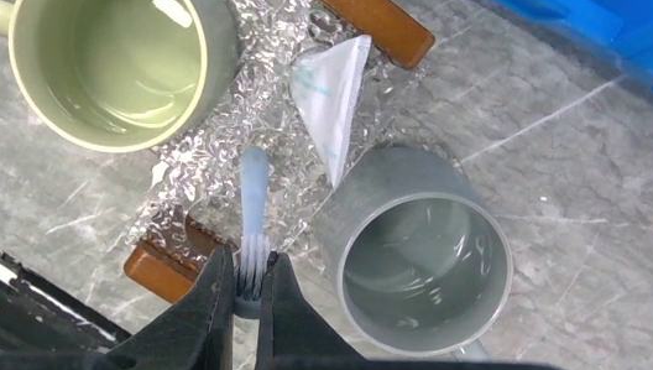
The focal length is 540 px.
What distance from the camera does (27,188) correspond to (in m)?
0.337

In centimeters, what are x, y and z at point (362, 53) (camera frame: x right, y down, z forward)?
(1.0, -3.9, 16.2)

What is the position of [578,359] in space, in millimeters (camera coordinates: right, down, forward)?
(182, 127, 405)

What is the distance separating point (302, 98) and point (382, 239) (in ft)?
0.515

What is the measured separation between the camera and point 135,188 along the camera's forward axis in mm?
343

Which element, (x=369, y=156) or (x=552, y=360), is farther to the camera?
(x=552, y=360)

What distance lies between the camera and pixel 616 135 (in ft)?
1.178

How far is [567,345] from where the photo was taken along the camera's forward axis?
40.1cm

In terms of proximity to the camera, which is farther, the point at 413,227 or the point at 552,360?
the point at 552,360

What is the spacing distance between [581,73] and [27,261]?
382 millimetres

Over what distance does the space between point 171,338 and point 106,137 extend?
198 mm

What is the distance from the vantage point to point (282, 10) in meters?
0.263

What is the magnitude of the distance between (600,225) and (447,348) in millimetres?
159

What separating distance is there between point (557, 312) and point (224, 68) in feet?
0.950

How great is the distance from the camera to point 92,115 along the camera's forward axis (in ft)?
0.941

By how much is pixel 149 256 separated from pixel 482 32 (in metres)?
0.235

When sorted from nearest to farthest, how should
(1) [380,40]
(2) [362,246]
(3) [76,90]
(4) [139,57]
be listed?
(1) [380,40] < (3) [76,90] < (4) [139,57] < (2) [362,246]

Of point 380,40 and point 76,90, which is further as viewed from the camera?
point 76,90

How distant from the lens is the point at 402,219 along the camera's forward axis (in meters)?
0.360

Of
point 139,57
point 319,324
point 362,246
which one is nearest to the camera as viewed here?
point 319,324

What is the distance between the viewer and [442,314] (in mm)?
317

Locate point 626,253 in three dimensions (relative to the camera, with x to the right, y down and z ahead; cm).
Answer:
(20.3, 4.6, 38.3)

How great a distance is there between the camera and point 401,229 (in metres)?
0.362
